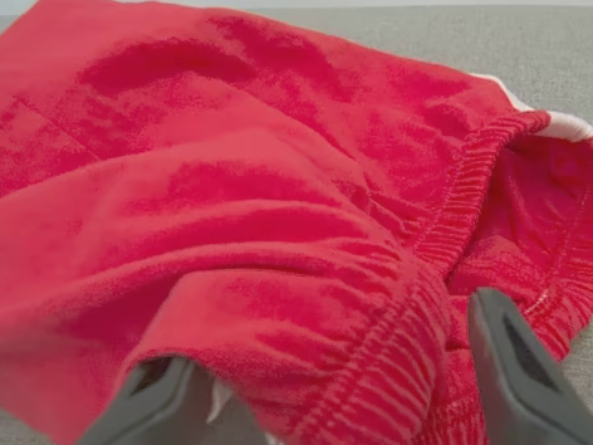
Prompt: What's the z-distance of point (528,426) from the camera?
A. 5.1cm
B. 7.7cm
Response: B

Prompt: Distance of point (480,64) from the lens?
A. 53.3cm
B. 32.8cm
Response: B

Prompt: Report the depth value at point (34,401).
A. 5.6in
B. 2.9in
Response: A

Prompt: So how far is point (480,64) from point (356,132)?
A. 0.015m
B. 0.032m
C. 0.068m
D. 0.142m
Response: D

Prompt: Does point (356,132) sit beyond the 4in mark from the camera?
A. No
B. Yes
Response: B

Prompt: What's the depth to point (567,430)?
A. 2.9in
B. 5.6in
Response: A

